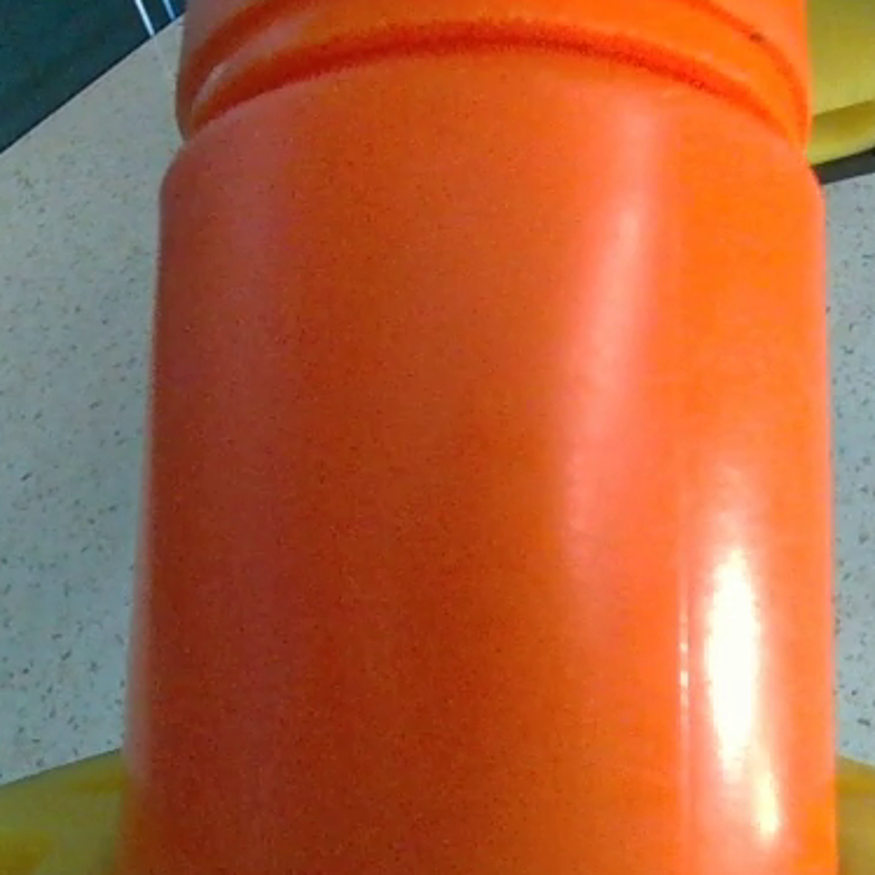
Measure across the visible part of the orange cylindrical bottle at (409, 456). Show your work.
Actual span ≈ 4.4 cm
Edges: (150, 456), (827, 456)
Span in the image = 827 - 150 = 677 px
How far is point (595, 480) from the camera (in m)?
0.051
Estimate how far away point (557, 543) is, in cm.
5.1
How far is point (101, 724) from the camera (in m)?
0.292
